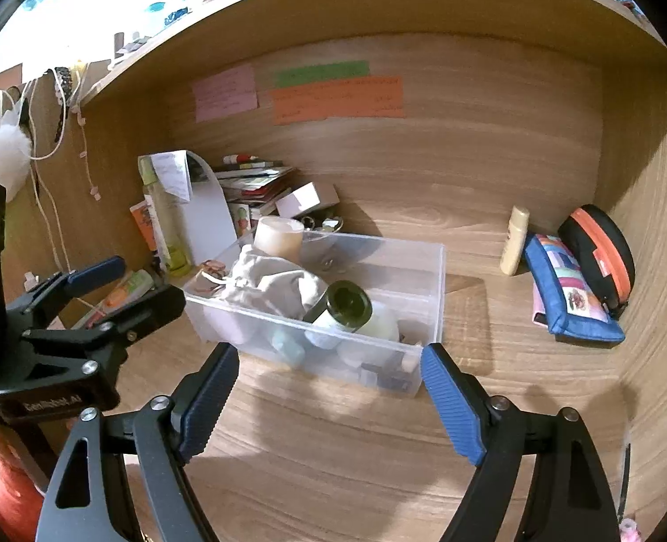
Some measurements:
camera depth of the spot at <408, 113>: 33 centimetres
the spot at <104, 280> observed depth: 16 centimetres
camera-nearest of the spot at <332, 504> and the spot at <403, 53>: The spot at <332, 504>
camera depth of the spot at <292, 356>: 25 centimetres
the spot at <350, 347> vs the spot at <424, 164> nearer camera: The spot at <350, 347>
